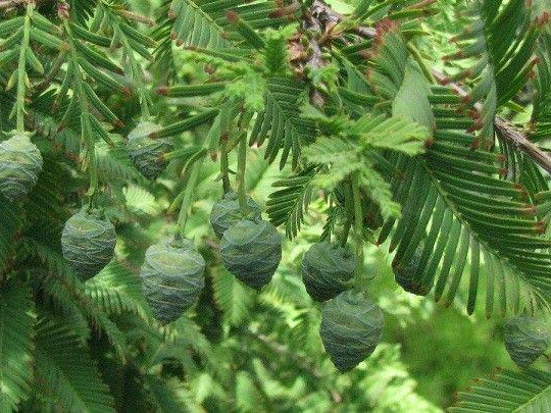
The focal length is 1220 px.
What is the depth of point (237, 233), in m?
0.271
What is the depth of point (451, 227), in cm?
26.7
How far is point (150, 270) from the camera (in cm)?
27.2
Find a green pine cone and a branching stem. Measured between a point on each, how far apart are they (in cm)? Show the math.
Green pine cone: at (171, 278), depth ≈ 27.0 cm
Branching stem: at (22, 71), depth ≈ 30.9 cm
Difference in the image plane ≈ 6.4 cm
Depth difference = 30.9 - 27.0 = 3.9 cm
Total distance = √(difference in the image plane² + depth difference²) = √(6.4² + 3.9²) = 7.5 cm
